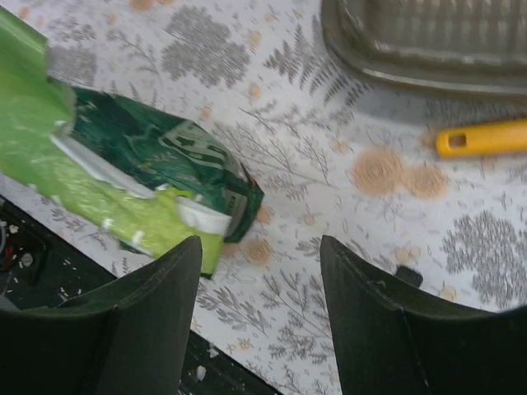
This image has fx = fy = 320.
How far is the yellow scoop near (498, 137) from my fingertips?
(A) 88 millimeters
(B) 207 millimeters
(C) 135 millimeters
B
